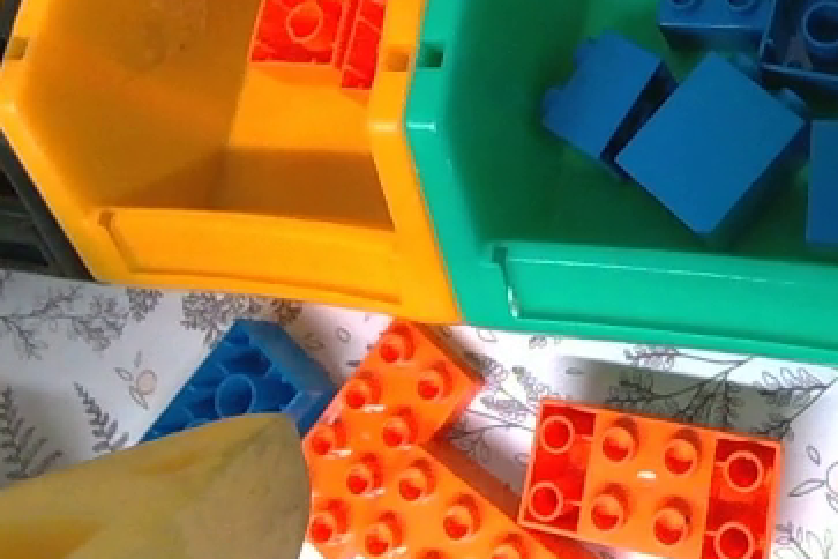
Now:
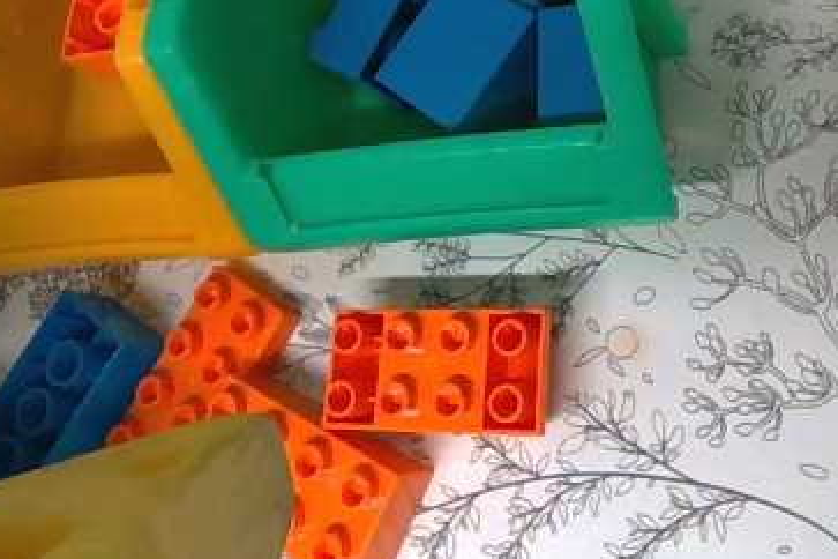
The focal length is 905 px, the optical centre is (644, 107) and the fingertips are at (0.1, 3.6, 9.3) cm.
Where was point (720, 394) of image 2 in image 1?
out of view
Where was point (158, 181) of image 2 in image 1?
[375, 238]
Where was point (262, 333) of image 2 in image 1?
[447, 400]
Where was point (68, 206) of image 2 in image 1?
[266, 242]
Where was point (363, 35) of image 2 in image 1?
[607, 111]
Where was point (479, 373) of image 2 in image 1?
[701, 500]
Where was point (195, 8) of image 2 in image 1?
[458, 80]
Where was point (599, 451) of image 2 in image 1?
out of view
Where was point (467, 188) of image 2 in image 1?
[724, 311]
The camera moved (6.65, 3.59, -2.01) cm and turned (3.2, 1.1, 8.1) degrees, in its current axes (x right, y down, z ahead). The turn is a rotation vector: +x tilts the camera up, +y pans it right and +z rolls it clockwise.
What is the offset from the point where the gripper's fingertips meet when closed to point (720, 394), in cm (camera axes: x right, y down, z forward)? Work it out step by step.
In image 1: out of view, so can't triangulate
Depth ~ 23.2 cm
Right of the camera = (x - centre x) * depth / focal length = (720 - 644) * 23.2 / 905 = 1.9 cm
Down from the camera = (y - centre y) * depth / focal length = (394 - 107) * 23.2 / 905 = 7.4 cm
From the fingertips = (right, down, depth) - fingertips = (1.9, 7.4, 23.2) - (0.1, 3.6, 9.3) = (1.8, 3.8, 13.9) cm
Between the fingers? no
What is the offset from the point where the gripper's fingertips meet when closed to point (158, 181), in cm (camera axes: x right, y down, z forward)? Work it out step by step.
In image 1: (375, 238)
Lens distortion: small
With the camera's turn undone = (375, 238) rotated by (-3.2, -1.1, -8.1) degrees = (378, 329)
Parallax in x = 378 - 158 = 220 px
Pixels from centre = 378 - 644 = -266 px
Depth = (focal length * move right - pixels from centre * move ahead) / parallax = (905 * 6.65 - (-266) * (-2.01)) / 220 = (6018.25 - 534.66) / 220 = 5483.59 / 220 = 24.9 cm
Right of the camera = (x - centre x) * depth / focal length = (158 - 644) * 24.9 / 905 = -13.4 cm
Down from the camera = (y - centre y) * depth / focal length = (181 - 107) * 24.9 / 905 = 2.0 cm
From the fingertips = (right, down, depth) - fingertips = (-13.4, 2.0, 24.9) - (0.1, 3.6, 9.3) = (-13.5, -1.6, 15.6) cm
Between the fingers? no
